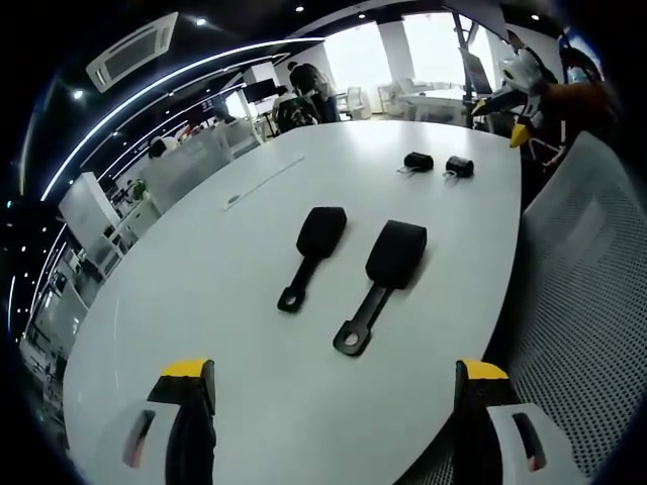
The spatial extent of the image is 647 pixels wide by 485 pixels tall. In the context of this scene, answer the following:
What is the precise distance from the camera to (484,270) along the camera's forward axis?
7.67 inches

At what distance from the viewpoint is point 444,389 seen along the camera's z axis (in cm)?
13.4

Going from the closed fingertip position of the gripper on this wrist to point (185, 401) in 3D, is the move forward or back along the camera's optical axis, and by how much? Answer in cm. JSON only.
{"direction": "back", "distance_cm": 6.3}

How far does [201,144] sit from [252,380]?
1.16 m

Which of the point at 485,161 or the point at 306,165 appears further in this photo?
the point at 306,165

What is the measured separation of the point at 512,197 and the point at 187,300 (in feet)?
1.86

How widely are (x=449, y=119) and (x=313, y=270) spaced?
7.276 ft

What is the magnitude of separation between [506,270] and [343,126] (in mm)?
811

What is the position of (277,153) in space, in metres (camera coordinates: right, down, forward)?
(-0.207, -0.386, 0.708)

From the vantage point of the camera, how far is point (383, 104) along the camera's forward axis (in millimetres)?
3238

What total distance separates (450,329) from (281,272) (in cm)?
21.1

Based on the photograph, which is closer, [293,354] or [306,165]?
[293,354]

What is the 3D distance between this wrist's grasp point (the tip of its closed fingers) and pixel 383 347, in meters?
0.08

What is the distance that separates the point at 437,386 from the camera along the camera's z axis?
0.452ft

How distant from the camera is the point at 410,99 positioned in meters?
1.70

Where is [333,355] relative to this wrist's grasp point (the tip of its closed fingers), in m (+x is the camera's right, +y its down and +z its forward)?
(-0.004, 0.032, 0.068)

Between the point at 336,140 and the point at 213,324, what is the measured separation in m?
0.62

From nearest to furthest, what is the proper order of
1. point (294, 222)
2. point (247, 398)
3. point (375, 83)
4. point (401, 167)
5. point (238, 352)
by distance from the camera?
point (247, 398) → point (238, 352) → point (294, 222) → point (401, 167) → point (375, 83)

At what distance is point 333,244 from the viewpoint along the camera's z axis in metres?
0.27

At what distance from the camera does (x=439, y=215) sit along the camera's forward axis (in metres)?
0.27

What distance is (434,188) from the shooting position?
318 mm

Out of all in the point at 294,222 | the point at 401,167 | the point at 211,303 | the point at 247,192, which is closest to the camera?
the point at 211,303

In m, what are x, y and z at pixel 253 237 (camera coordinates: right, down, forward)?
(-0.138, -0.033, 0.349)

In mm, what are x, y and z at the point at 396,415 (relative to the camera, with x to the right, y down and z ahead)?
(51, 126, 131)

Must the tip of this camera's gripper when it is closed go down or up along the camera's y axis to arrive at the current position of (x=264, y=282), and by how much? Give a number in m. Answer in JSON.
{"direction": "up", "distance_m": 0.026}

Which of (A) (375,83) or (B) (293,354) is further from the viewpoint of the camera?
(A) (375,83)

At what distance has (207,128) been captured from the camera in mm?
858
